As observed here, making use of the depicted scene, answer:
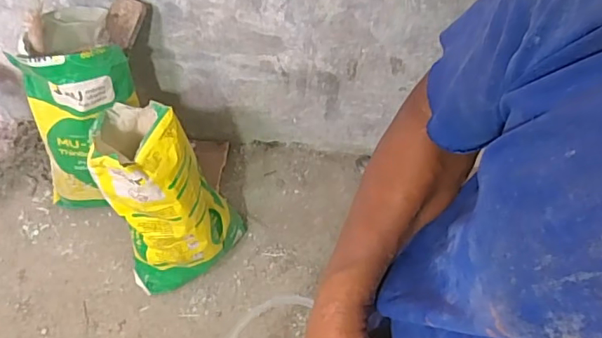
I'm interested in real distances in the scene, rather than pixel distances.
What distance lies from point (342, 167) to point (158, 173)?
32.04 inches

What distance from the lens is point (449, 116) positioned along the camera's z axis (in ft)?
1.233

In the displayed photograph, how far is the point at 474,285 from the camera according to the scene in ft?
1.011

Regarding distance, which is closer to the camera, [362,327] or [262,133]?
[362,327]

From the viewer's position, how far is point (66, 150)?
1401mm

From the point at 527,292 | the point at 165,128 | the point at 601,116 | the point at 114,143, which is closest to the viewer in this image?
the point at 601,116

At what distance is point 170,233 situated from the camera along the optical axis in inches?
50.09

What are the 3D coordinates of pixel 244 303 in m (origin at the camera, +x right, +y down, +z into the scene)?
(-0.162, 0.384, 1.432)

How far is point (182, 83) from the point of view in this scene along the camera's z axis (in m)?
1.643

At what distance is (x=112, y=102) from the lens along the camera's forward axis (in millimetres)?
1339

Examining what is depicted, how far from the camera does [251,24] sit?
4.715ft

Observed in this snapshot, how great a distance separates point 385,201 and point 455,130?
0.079m

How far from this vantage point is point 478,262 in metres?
0.301

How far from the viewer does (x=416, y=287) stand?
1.319ft

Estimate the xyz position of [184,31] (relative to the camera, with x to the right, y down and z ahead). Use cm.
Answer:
(-34.8, -41.1, 149.8)

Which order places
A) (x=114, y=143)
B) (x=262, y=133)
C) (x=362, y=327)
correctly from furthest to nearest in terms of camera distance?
(x=262, y=133), (x=114, y=143), (x=362, y=327)

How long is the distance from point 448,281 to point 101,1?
1419 millimetres

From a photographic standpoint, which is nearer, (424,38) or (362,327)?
(362,327)

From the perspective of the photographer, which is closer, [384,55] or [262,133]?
[384,55]

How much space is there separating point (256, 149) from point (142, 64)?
1.605 ft

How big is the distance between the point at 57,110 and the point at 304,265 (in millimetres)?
817

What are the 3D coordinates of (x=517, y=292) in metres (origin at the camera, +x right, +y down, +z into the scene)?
(0.113, 0.064, 0.261)

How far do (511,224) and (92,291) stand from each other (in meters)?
1.411
